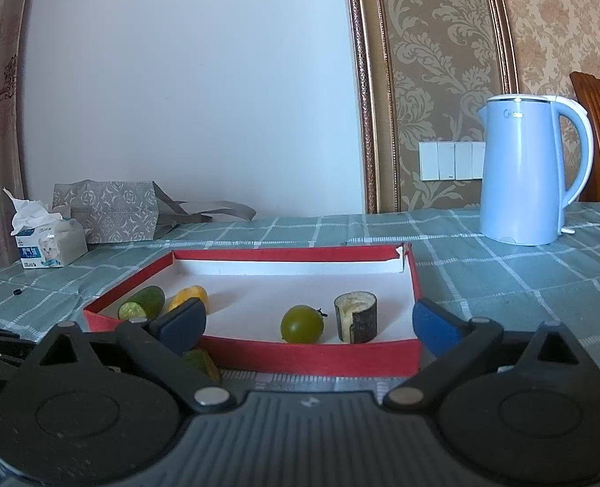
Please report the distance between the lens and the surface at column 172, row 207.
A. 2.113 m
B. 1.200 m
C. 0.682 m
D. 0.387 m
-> C. 0.682 m
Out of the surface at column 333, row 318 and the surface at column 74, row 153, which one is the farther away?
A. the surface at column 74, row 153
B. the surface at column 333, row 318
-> A. the surface at column 74, row 153
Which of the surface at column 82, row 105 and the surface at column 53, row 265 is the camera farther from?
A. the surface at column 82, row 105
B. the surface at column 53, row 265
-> A. the surface at column 82, row 105
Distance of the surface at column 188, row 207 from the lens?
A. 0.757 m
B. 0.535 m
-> A. 0.757 m
